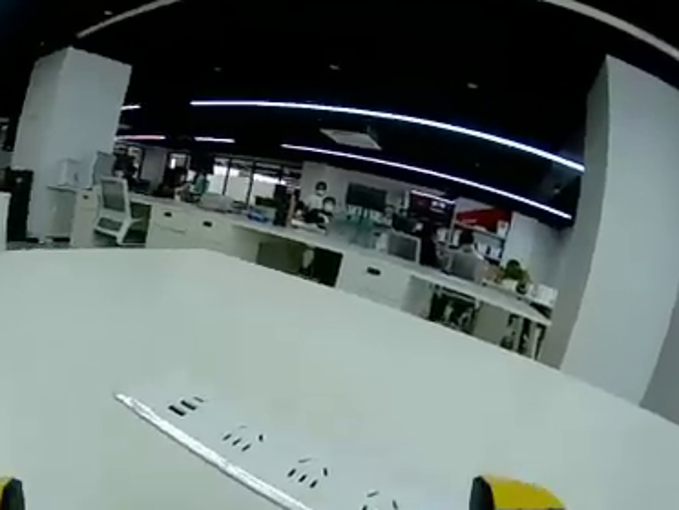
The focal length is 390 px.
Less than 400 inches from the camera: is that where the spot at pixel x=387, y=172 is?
yes
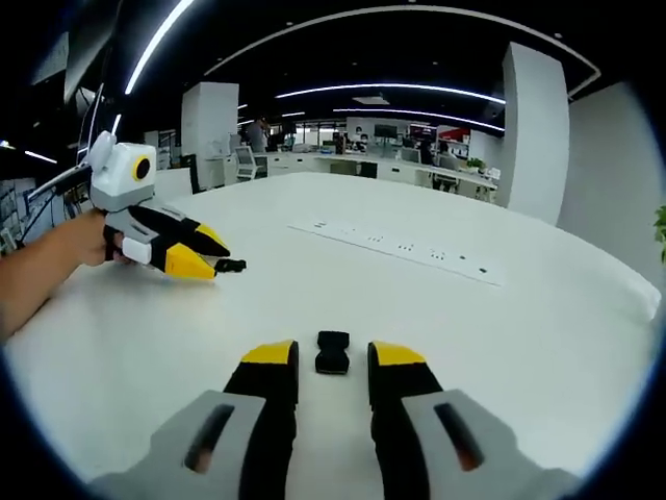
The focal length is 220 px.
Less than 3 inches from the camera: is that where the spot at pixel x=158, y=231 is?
no
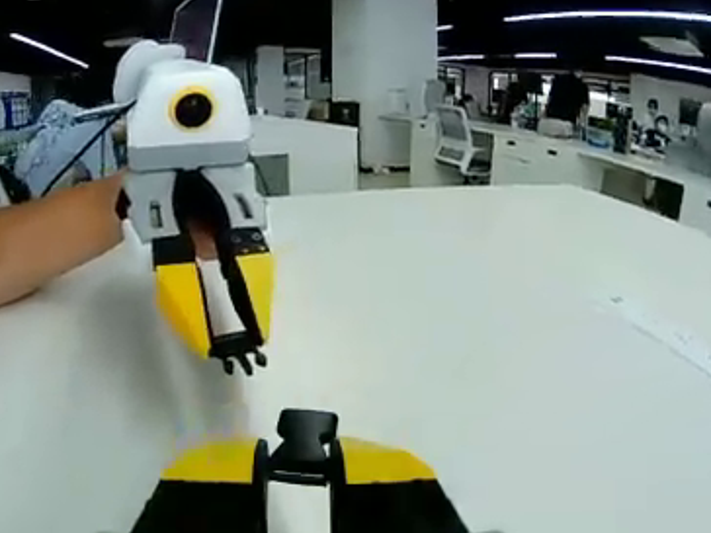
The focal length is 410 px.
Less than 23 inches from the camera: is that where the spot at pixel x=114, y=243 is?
yes
